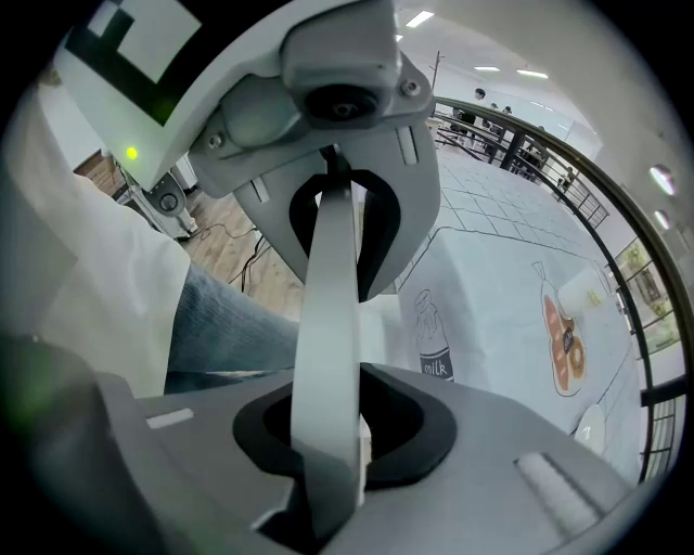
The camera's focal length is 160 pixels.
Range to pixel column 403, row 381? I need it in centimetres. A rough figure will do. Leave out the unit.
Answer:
7
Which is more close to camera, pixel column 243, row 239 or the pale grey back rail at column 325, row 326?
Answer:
pale grey back rail at column 325, row 326
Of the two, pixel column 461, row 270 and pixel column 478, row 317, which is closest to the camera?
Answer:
pixel column 478, row 317
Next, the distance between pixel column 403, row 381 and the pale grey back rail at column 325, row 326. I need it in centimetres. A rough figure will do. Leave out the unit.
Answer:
5
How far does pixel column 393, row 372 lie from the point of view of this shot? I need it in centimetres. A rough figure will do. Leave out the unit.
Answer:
9
